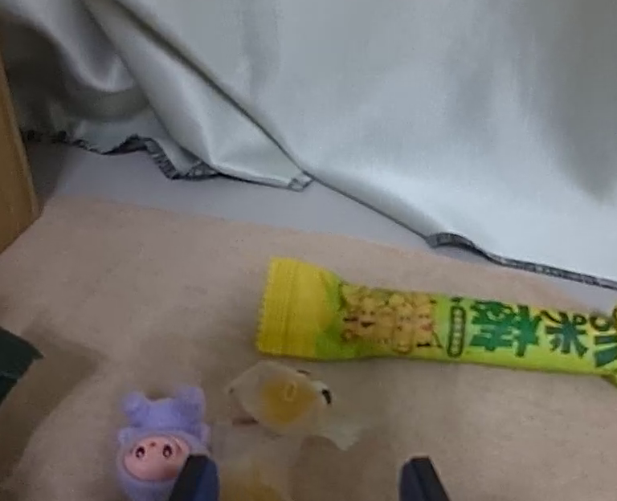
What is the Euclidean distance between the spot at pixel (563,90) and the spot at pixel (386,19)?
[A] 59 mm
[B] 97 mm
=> [B] 97 mm
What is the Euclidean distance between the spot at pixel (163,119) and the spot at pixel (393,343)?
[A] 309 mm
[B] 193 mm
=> [B] 193 mm
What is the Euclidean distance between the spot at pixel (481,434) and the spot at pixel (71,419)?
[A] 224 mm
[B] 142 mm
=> [B] 142 mm
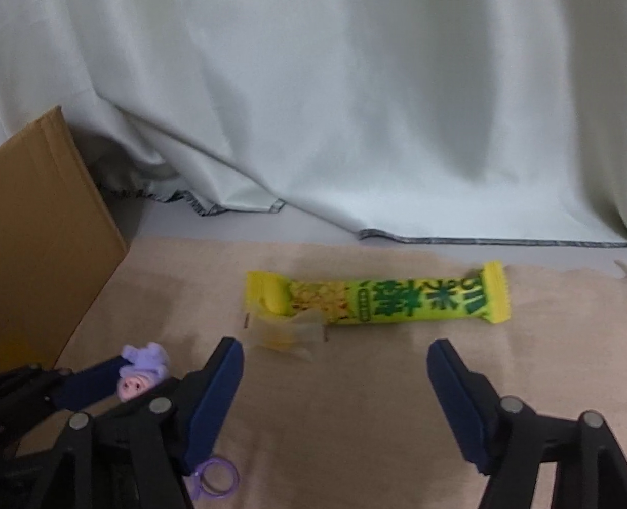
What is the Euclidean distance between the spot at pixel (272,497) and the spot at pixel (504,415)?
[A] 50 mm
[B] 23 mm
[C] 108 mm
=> [C] 108 mm
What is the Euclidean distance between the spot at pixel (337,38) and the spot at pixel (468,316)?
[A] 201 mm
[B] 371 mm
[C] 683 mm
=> [A] 201 mm
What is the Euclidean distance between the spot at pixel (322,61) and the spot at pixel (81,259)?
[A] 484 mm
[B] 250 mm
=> [B] 250 mm
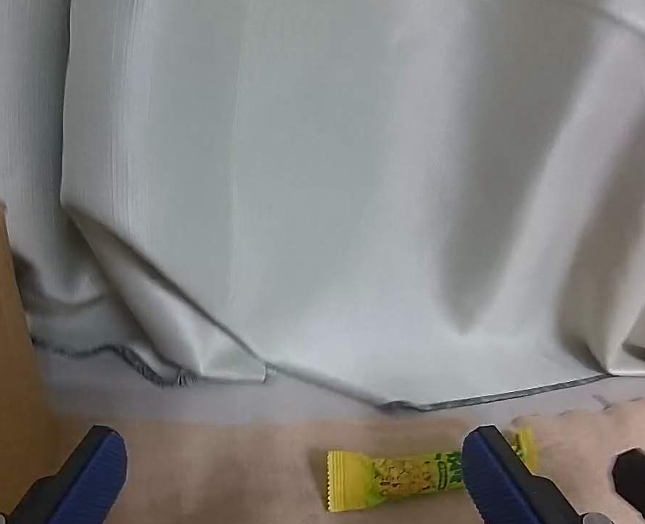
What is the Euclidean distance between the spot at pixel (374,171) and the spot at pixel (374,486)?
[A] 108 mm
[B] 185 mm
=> [B] 185 mm
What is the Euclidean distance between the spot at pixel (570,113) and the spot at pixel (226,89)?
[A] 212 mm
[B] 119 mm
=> [A] 212 mm
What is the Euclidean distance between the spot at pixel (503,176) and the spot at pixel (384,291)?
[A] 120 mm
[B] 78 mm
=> [A] 120 mm
